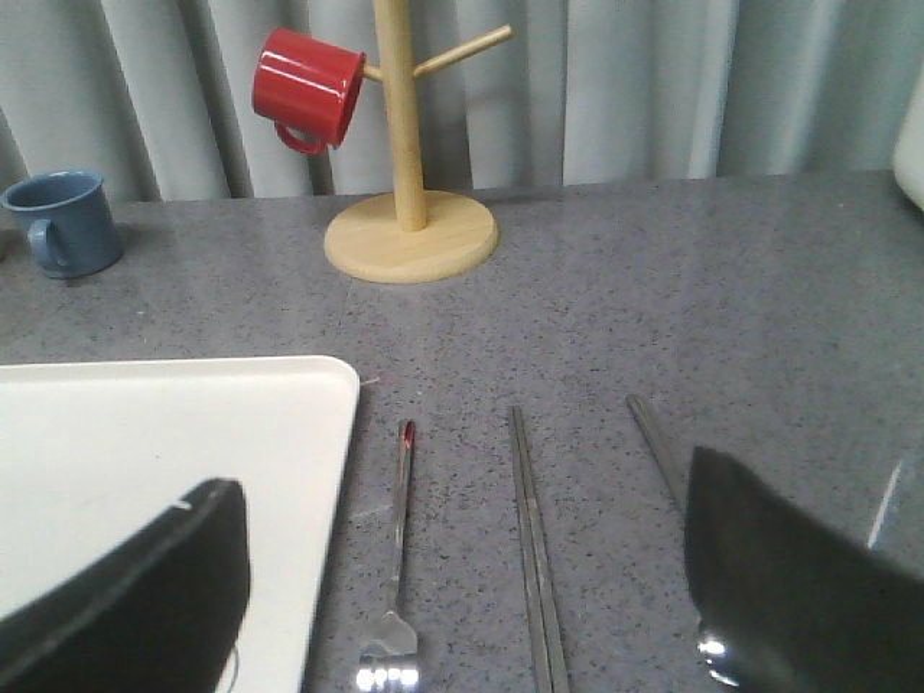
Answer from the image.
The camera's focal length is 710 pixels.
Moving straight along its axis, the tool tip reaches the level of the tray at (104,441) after 10.8 inches.
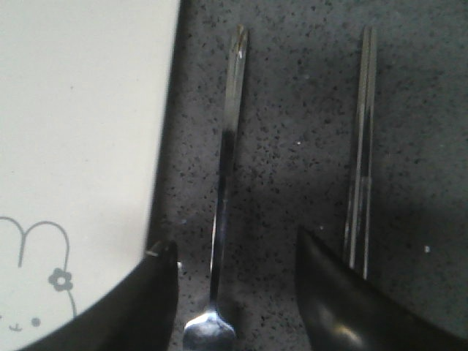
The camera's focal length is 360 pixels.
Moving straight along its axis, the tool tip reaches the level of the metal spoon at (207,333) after 1.6 inches.
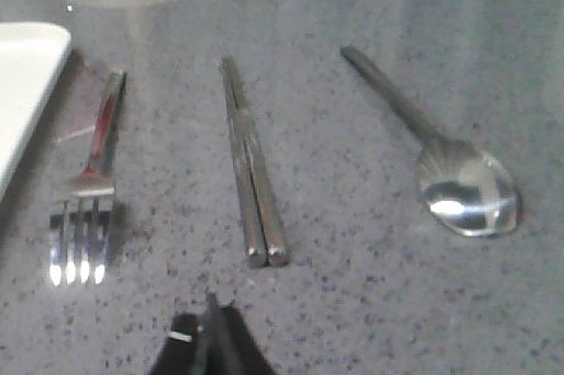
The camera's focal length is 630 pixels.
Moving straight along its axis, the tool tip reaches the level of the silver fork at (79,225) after 4.7 inches.
